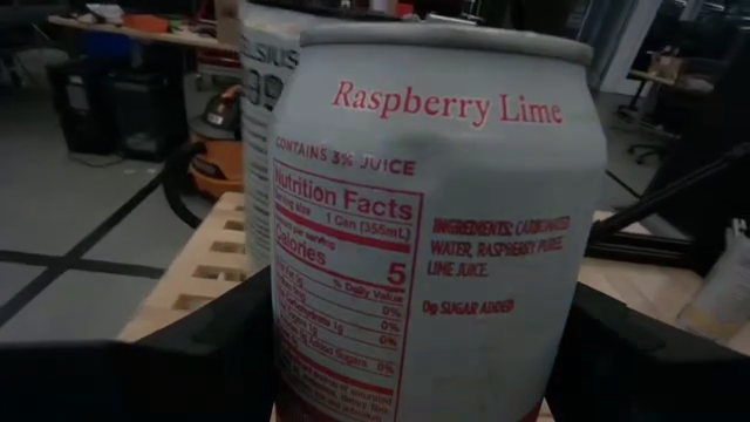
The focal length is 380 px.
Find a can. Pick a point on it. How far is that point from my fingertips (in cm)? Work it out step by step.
Where the fingertips would meet: pixel (412, 281), depth: about 11.0 cm
Can: pixel (438, 150), depth: about 5.2 cm
Forward = object depth - fingertip depth = 5.2 - 11.0 = -5.8 cm
Right of the fingertips: about -0.2 cm
Down from the fingertips: about -2.8 cm
Total distance = sqrt(forward^2 + right^2 + down^2) = sqrt((-5.8)^2 + (-0.2)^2 + (-2.8)^2) = 6.4 cm
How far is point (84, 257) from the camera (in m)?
1.607
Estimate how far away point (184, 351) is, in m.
0.053
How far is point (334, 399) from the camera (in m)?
0.069
